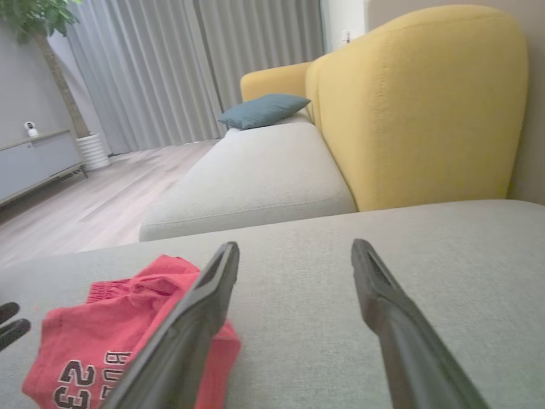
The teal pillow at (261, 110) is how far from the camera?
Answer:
Looks like 1.75 metres.
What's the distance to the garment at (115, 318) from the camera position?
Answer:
Somewhere near 0.24 metres.
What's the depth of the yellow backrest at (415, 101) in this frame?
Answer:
Estimated at 0.50 metres.
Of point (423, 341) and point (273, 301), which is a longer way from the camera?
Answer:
Point (273, 301) is more distant.
